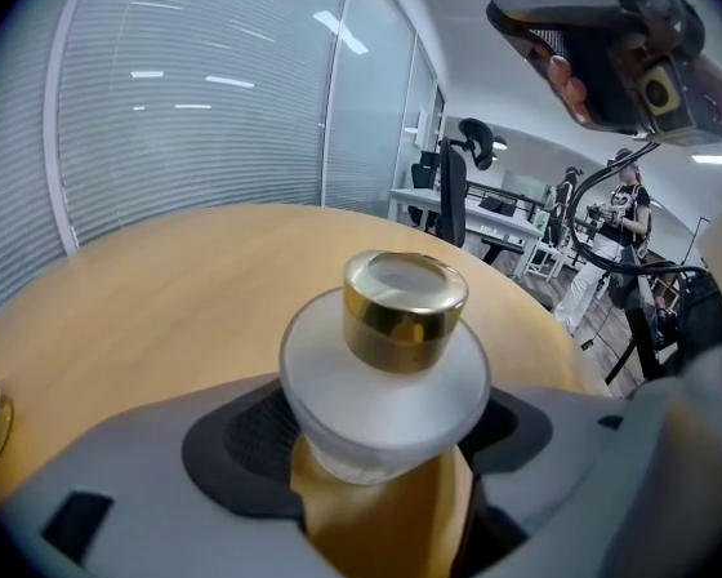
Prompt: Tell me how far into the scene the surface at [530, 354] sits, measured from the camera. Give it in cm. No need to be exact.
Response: It's roughly 14 cm from the lens.

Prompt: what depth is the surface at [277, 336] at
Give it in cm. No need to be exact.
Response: Maybe 15 cm.

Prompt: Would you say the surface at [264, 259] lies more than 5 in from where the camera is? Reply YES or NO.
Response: YES.

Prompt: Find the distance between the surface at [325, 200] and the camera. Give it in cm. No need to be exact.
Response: Maybe 109 cm.

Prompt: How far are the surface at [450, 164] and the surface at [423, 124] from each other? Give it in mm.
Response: Approximately 2282 mm.

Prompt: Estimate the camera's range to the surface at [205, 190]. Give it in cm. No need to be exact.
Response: The camera is 53 cm from the surface at [205, 190].

